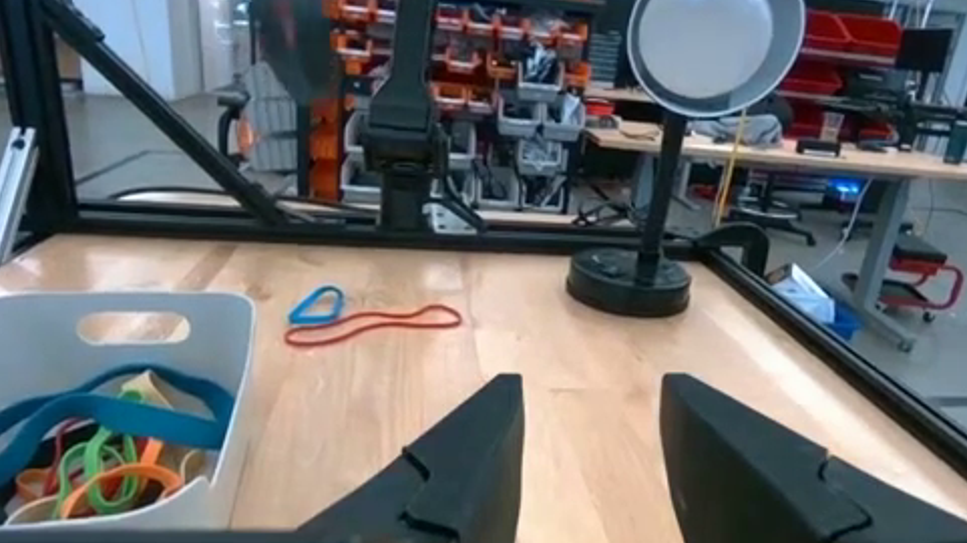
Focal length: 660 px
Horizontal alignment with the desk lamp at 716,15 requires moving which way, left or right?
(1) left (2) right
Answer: 2
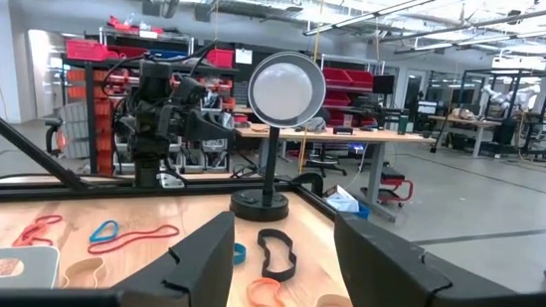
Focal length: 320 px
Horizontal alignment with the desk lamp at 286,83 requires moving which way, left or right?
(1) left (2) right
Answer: 2
